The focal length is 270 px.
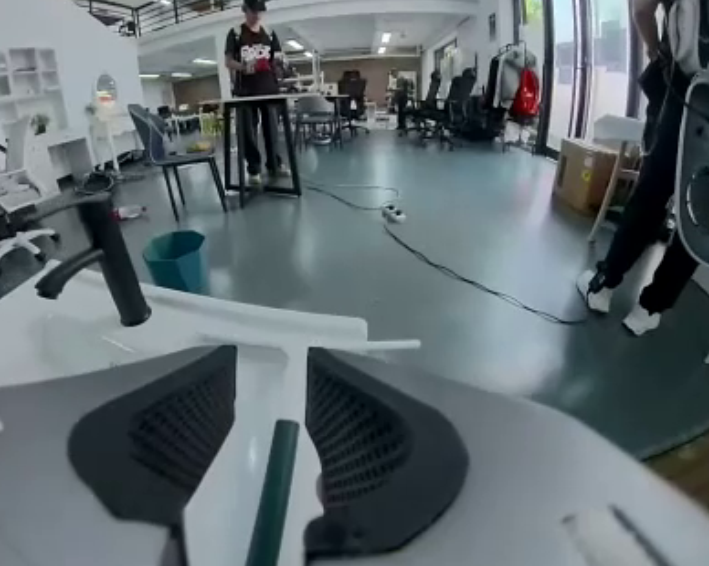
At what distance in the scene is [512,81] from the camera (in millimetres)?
2874

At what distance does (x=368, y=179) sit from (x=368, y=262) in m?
1.232

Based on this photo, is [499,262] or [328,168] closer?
[499,262]

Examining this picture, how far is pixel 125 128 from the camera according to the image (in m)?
2.576

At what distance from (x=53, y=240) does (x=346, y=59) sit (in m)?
7.105

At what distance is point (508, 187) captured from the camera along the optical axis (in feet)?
7.248

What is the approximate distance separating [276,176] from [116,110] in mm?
3069

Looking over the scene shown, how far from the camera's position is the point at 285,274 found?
116.0cm

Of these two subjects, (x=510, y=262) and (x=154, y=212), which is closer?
(x=510, y=262)

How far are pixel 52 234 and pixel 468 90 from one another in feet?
15.108

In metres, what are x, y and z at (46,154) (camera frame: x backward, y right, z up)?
(-1.472, -3.197, 1.165)

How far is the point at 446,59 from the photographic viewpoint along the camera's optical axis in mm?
4459

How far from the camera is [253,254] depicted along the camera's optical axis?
126.1 cm

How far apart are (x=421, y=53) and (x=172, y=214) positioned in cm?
679.2

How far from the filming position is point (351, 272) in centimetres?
120.1

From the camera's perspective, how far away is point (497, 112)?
342.6cm

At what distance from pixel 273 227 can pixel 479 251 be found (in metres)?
1.108

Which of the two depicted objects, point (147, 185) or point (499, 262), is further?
point (147, 185)

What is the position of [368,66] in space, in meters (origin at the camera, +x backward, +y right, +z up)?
(-5.490, 0.646, 5.192)

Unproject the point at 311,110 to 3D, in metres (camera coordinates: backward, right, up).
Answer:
(-2.796, -0.427, 2.032)

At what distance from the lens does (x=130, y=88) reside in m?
2.579
